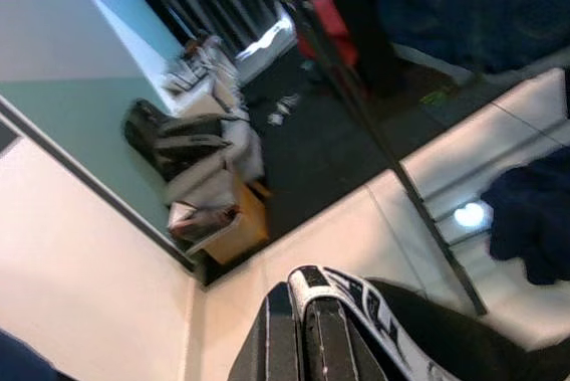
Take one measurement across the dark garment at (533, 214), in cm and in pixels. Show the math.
Actual size ~ 29.9 cm
Opposite edges: (533, 161), (533, 283)
Size in the image = 283 - 161 = 122 px
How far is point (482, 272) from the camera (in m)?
1.016
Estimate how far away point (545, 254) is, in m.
0.899
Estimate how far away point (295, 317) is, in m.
0.085
